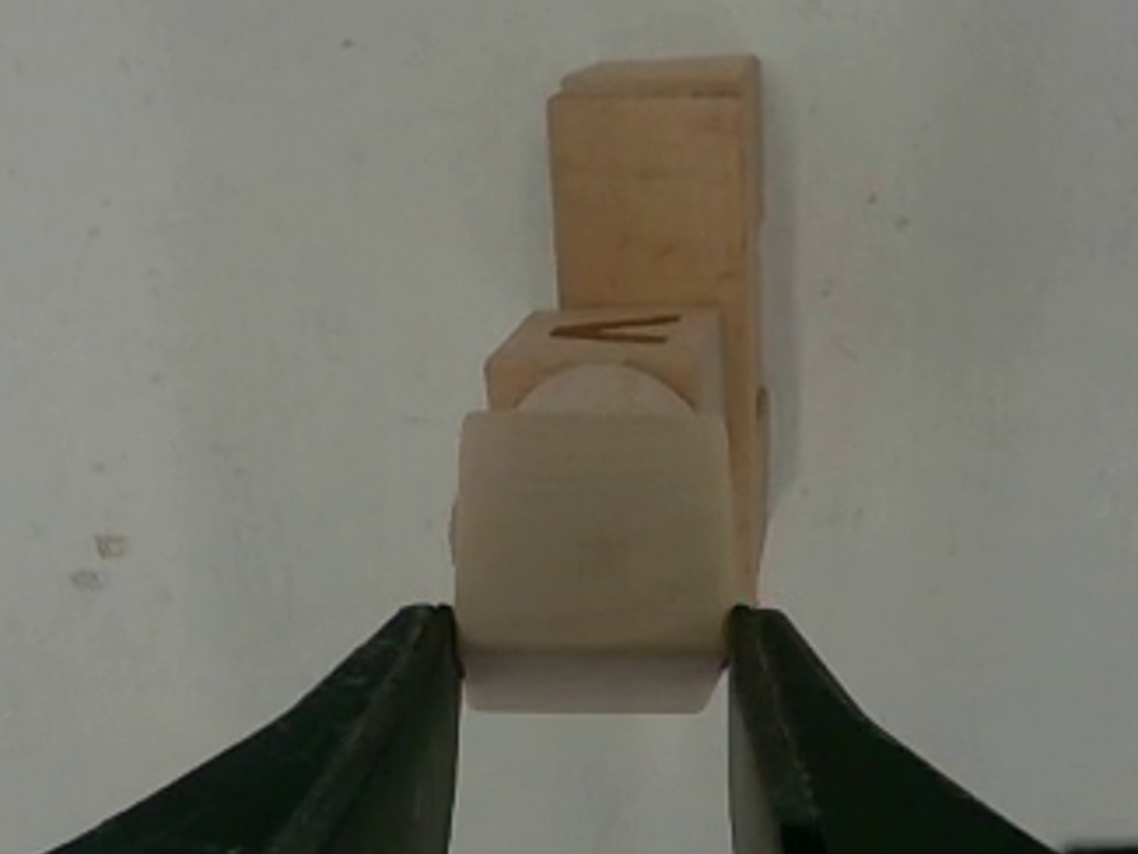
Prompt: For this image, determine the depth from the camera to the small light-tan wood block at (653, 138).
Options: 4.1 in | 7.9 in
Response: 7.9 in

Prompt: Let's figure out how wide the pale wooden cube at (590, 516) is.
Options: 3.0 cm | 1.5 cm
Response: 3.0 cm

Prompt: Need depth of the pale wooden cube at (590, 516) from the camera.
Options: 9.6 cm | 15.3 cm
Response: 15.3 cm

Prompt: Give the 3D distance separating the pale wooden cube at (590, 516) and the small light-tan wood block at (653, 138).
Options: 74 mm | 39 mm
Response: 74 mm

